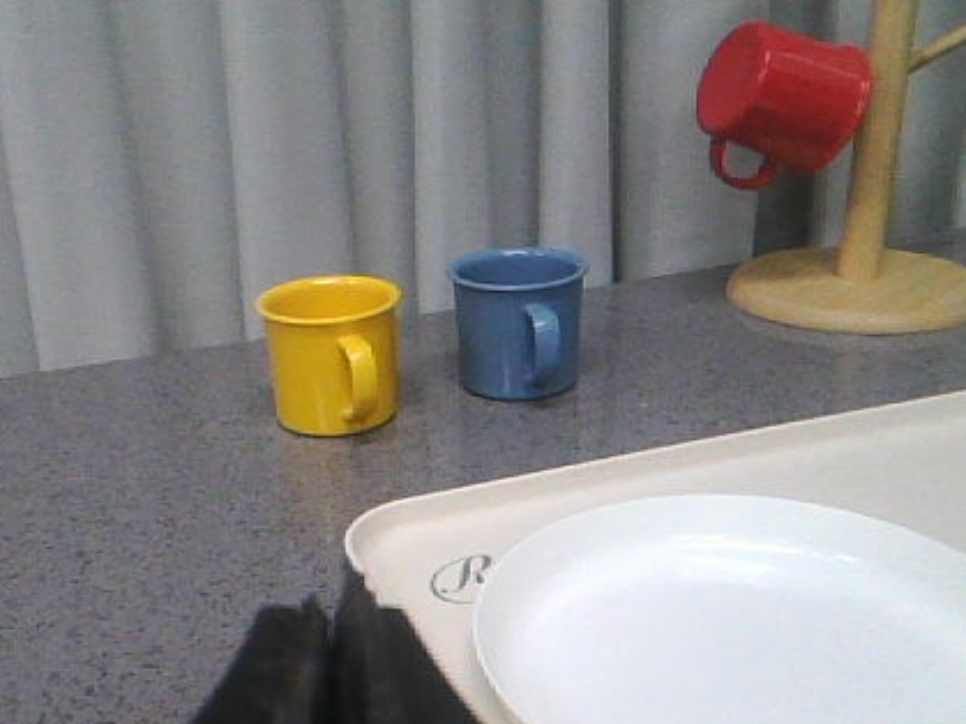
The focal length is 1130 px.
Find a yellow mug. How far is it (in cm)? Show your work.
Location: (330, 321)
Endpoints: (270, 355), (397, 355)
Span in the image = 397 - 270 = 127 px
Physical span ≈ 6.8 cm
Depth = focal length · physical span / span in the image = 1130 · 6.8 / 127 = 60.5 cm
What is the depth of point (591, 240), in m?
0.810
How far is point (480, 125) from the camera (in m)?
0.757
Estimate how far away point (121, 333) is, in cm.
74.7
